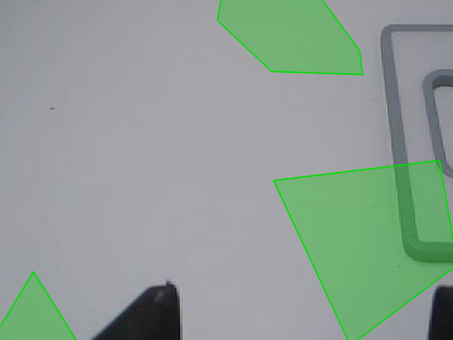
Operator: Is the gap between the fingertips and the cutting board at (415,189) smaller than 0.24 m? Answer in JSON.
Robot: {"result": false}
